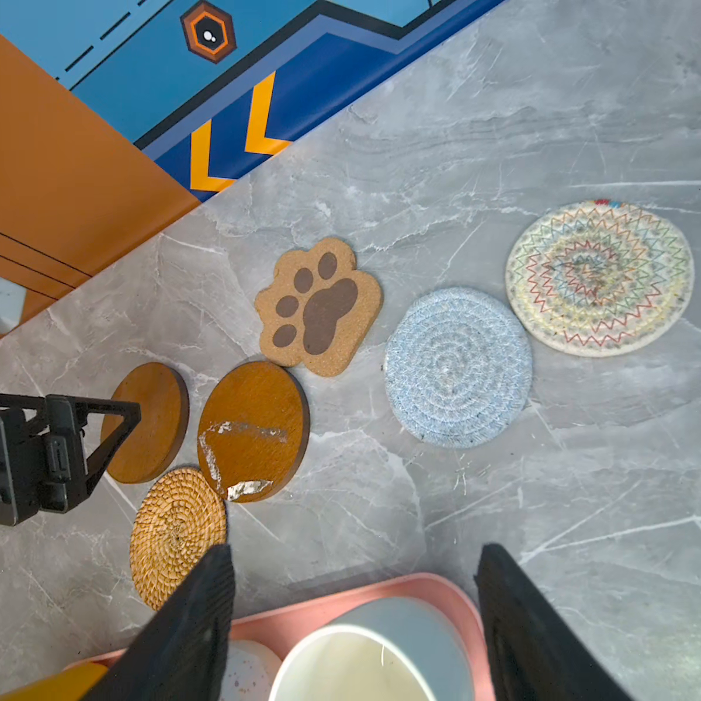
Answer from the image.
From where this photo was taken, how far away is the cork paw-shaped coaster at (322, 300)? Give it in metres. 0.343 metres
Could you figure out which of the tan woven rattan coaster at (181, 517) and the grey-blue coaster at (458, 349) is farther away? The tan woven rattan coaster
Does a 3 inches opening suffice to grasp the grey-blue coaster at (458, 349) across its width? No
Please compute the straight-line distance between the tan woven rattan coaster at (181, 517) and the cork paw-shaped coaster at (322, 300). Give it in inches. 8.4 inches
